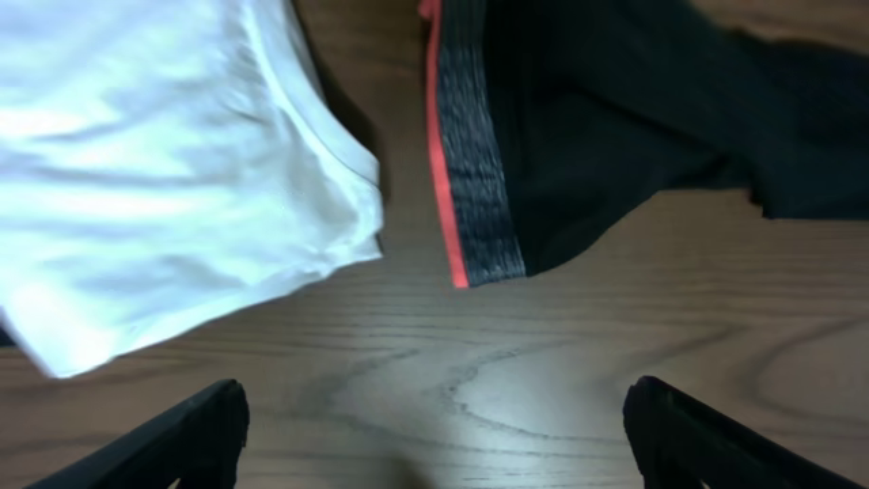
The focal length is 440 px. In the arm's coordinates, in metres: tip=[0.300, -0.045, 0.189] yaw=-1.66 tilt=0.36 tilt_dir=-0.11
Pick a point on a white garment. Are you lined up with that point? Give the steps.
White garment: at (150, 162)
Where the gripper would land: (433, 264)
Error right in the picture ≈ -0.142 m
Error up in the picture ≈ 0.061 m
Picture right, in the arm's axes = (cos(yaw), sin(yaw)) = (cos(-1.66), sin(-1.66)) = (-0.089, -0.996)
Picture up, in the arm's axes = (-sin(yaw), cos(yaw)) = (0.996, -0.089)
Move = error right × picture right + error up × picture up = -0.142 × (-0.089, -0.996) + 0.061 × (0.996, -0.089) = (0.073, 0.136) m
New position = tip + move = (0.300, -0.045) + (0.073, 0.136) = (0.373, 0.091) m
Length of the move = √(0.073² + 0.136²) = 0.154 m
Lined up (within 0.02 m)? 0.154 ≥ 0.02, so no
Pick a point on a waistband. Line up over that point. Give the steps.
Waistband: at (467, 150)
Where the gripper would land: (433, 264)
Error right in the picture ≈ 0.021 m
Error up in the picture ≈ 0.073 m
Picture right, in the arm's axes = (cos(yaw), sin(yaw)) = (cos(-1.66), sin(-1.66)) = (-0.089, -0.996)
Picture up, in the arm's axes = (-sin(yaw), cos(yaw)) = (0.996, -0.089)
Move = error right × picture right + error up × picture up = 0.021 × (-0.089, -0.996) + 0.073 × (0.996, -0.089) = (0.071, -0.027) m
New position = tip + move = (0.300, -0.045) + (0.071, -0.027) = (0.371, -0.072) m
Length of the move = √(0.071² + (-0.027)²) = 0.076 m
Lined up to begin with (within 0.02 m)? 0.076 ≥ 0.02, so no
